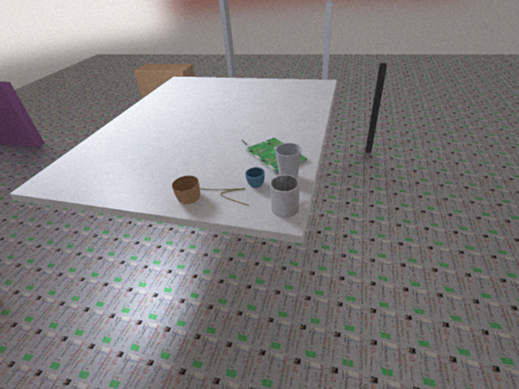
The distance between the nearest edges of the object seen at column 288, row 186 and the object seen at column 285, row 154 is 4 centimeters.
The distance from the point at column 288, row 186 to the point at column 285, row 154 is 15 centimeters.
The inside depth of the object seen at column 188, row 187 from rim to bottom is 5 centimeters.
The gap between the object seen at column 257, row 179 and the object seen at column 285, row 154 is 4 centimeters.
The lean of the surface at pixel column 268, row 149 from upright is 90°.
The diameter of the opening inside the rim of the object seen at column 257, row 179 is 5 centimeters.
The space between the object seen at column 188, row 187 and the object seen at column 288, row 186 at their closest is 23 centimeters.
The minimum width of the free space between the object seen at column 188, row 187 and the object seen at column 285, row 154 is 25 centimeters.
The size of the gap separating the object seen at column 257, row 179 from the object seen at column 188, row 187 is 15 centimeters.
